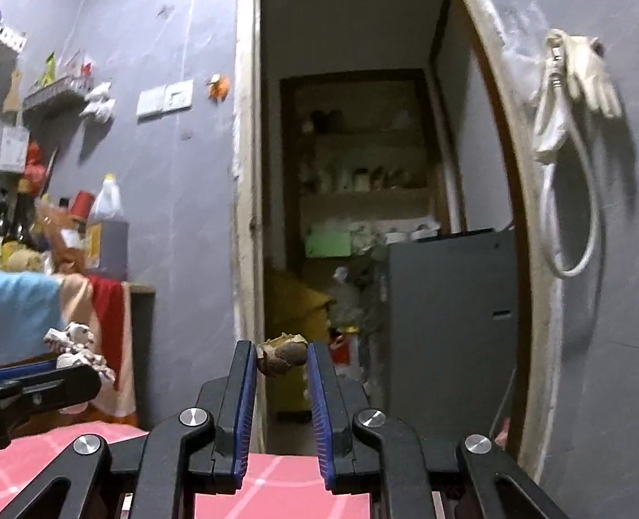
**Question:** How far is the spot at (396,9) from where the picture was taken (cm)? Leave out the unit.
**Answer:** 147.0

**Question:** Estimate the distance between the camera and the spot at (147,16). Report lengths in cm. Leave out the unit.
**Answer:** 86.3

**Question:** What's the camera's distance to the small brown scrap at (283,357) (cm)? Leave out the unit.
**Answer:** 12.2

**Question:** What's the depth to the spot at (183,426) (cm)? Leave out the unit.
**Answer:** 6.8

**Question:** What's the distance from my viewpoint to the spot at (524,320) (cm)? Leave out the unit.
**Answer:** 78.3

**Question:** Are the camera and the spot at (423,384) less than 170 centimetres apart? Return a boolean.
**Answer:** true

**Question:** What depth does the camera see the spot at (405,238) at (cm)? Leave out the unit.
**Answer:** 196.6

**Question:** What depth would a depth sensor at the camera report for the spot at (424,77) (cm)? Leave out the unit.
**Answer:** 199.9

